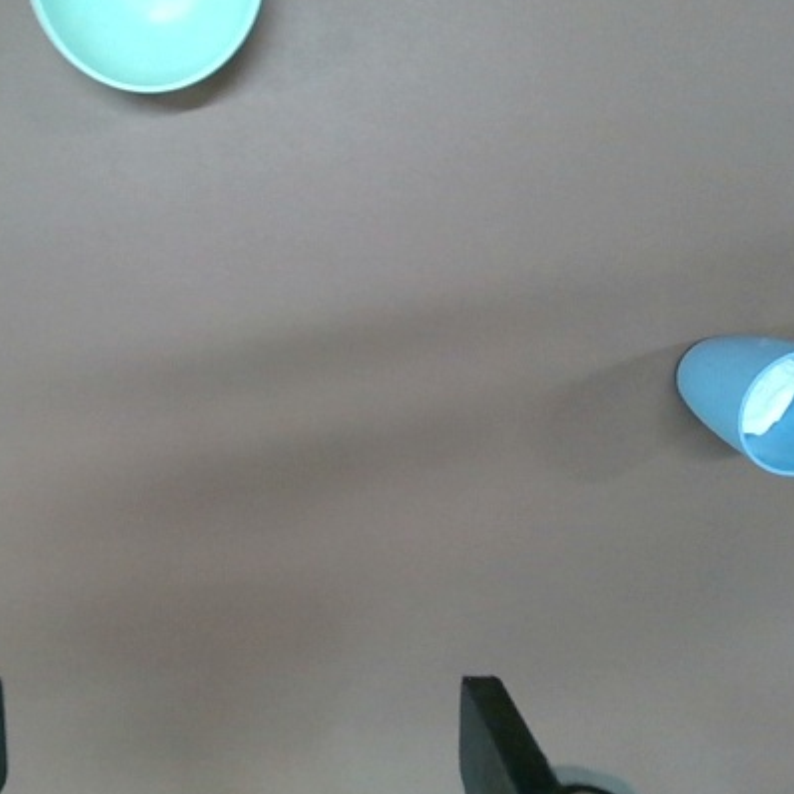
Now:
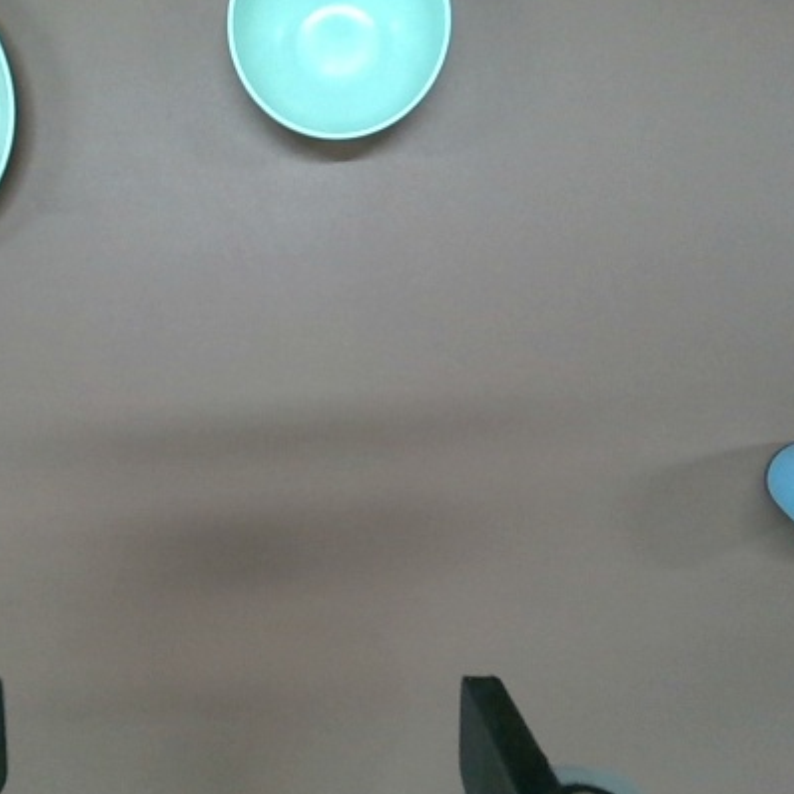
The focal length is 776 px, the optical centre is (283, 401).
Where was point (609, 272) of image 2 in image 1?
[485, 189]
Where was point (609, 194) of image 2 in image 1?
[474, 106]
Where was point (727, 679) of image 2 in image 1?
[659, 583]
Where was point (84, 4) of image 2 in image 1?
out of view
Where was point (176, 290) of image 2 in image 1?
[41, 268]
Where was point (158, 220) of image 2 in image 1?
[10, 199]
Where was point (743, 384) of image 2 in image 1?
[640, 287]
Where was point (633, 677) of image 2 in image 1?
[564, 593]
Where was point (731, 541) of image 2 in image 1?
[647, 448]
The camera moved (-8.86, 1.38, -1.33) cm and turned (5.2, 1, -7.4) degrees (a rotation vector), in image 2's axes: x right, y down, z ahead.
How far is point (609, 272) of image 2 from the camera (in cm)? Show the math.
Match in image 1: (485, 189)
Lens distortion: small
With the camera's turn undone = (485, 189) rotated by (-5.2, -1, 7.4) degrees = (488, 290)
Shift in x = 488 - 609 = -121 px
Pixels from centre = 488 - 283 = 205 px
Depth = (focal length × move right - pixels from centre × move ahead) / shift = (776 × (-8.86) - 205 × (-1.33)) / (-121) = (-6875.36 - (-272.65)) / (-121) = -6602.71 / (-121) = 54.6 cm
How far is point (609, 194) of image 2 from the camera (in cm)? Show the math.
Match in image 1: (474, 106)
Lens distortion: small
With the camera's turn undone = (474, 106) rotated by (-5.2, -1, 7.4) degrees = (485, 210)
Shift in x = 485 - 609 = -124 px
Pixels from centre = 485 - 283 = 202 px
Depth = (focal length × move right - pixels from centre × move ahead) / shift = (776 × (-8.86) - 202 × (-1.33)) / (-124) = (-6875.36 - (-268.66)) / (-124) = -6606.7 / (-124) = 53.3 cm
